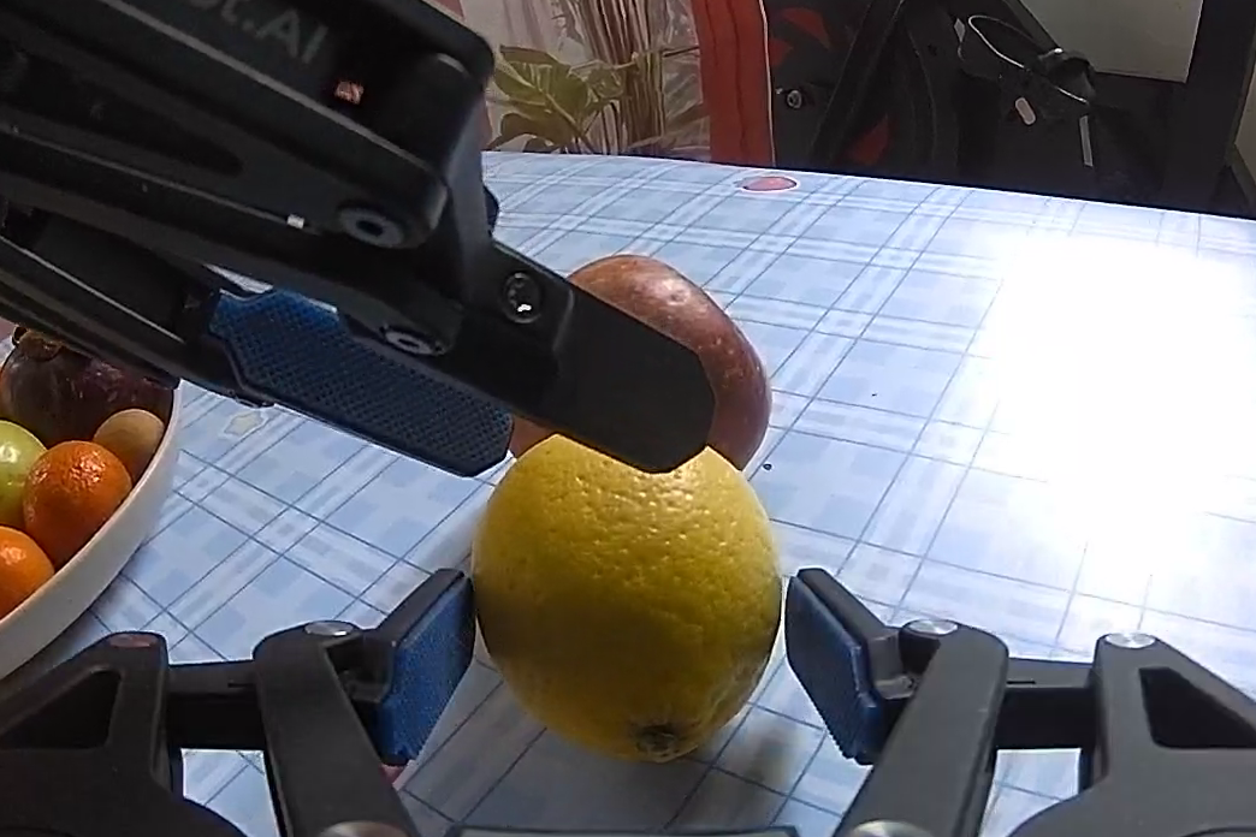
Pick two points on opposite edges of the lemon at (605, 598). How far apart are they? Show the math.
Physical size ≈ 4.6 cm
Opposite edges: (473, 586), (779, 615)
Size in pixels = √((779 − 473)² + (615 − 586)²) = 307 px
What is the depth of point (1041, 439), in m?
0.222
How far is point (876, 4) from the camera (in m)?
1.034
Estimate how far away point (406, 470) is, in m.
0.267
